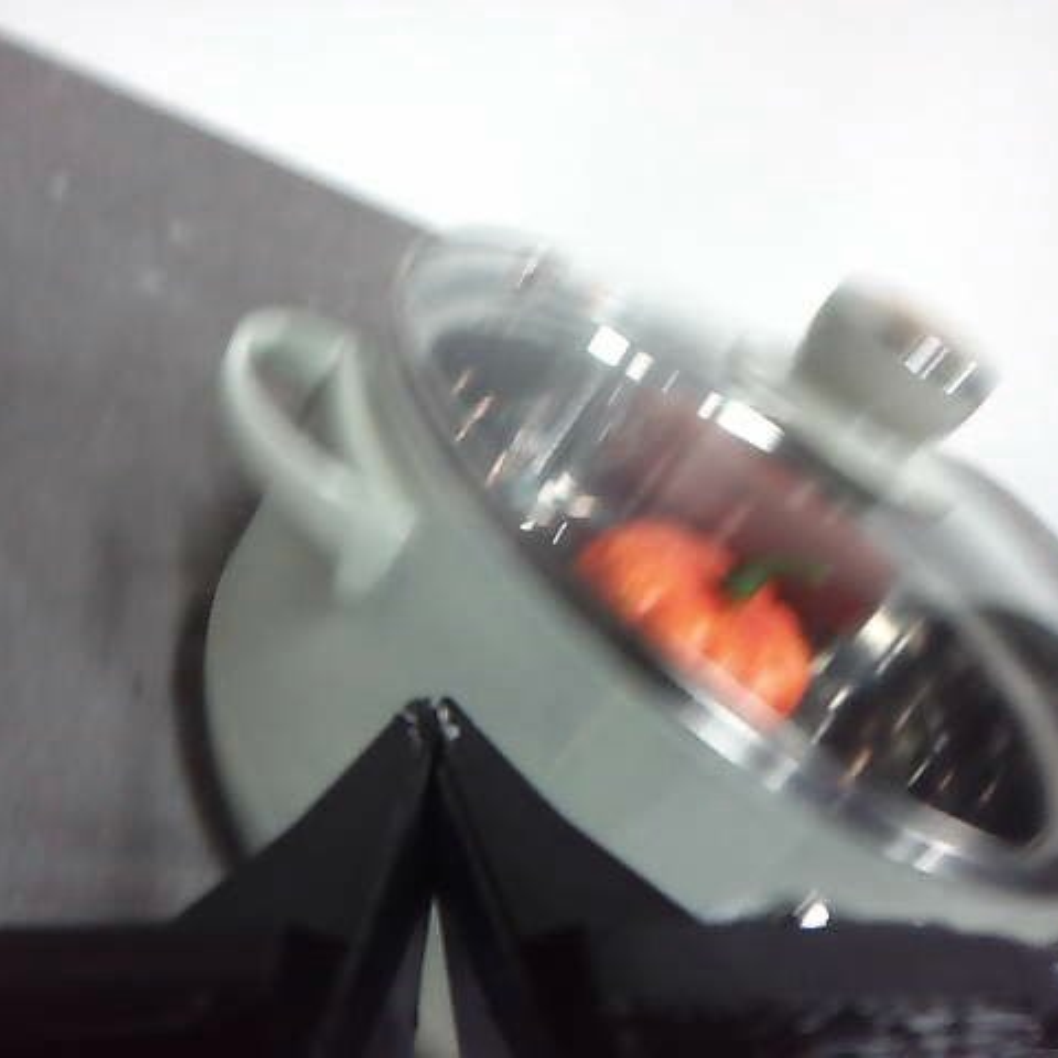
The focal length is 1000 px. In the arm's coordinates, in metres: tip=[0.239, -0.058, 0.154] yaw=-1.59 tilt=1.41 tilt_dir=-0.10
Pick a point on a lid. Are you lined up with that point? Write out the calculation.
Lid: pixel (970, 673)
Going straight down, the gripper lands: below the image
Gap right in the image ~ 0.205 m
Gap up in the image ~ 0.152 m
Image right, in the arm's axes = (cos(yaw), sin(yaw)) = (cos(-1.59), sin(-1.59)) = (-0.019, -1.000)
Image up, in the arm's axes = (-sin(yaw), cos(yaw)) = (1.000, -0.019)
Move = gap right * image right + gap up * image up = 0.205 * (-0.019, -1.000) + 0.152 * (1.000, -0.019) = (0.148, -0.208) m
New position = tip + move = (0.239, -0.058) + (0.148, -0.208) = (0.387, -0.266) m
Distance to move = sqrt(0.148**2 + (-0.208)**2) = 0.255 m
Lined up (within 0.02 m)? 0.255 >= 0.02, so no
